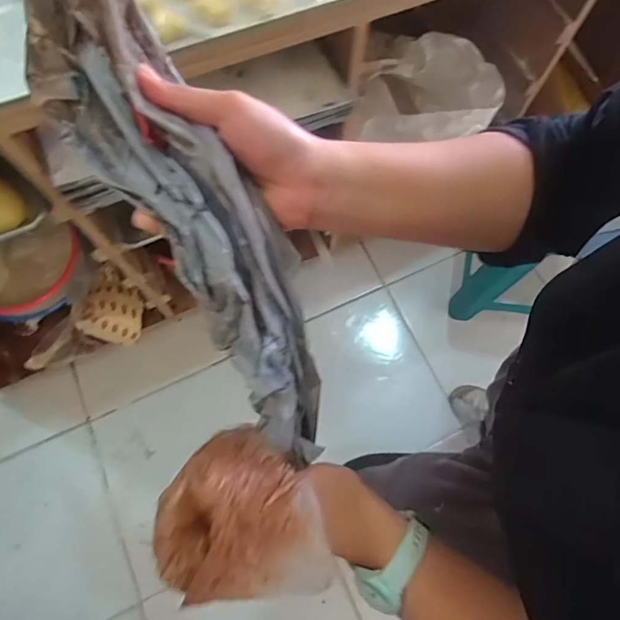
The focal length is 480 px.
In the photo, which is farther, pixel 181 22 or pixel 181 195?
pixel 181 22

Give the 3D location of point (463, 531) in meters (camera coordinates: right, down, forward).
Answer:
(0.158, 0.223, 0.511)

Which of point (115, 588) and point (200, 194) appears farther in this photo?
point (115, 588)

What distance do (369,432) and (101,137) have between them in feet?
3.355

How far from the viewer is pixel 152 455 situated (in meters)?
1.147

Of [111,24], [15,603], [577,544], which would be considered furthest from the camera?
[15,603]

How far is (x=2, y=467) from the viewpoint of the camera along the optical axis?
115.2 cm

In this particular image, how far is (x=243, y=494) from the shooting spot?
266 mm

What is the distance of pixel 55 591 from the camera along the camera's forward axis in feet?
3.521

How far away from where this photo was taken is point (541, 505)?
31.9 centimetres

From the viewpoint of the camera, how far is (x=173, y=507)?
0.884 feet

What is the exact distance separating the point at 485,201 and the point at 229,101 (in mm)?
171

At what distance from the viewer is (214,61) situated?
0.533m

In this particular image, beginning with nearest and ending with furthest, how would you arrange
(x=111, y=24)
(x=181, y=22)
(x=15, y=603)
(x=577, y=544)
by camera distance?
(x=111, y=24) < (x=577, y=544) < (x=181, y=22) < (x=15, y=603)

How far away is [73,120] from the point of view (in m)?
0.263

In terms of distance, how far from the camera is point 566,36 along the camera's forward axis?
779 mm

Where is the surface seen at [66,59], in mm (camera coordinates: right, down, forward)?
(-135, -140, 261)

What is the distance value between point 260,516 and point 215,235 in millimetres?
154

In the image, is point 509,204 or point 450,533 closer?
point 509,204

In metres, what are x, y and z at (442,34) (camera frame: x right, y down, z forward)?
(0.263, -0.548, 0.897)

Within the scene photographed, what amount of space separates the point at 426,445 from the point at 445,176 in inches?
38.16

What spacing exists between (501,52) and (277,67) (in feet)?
1.564

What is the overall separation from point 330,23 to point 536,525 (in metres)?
0.544
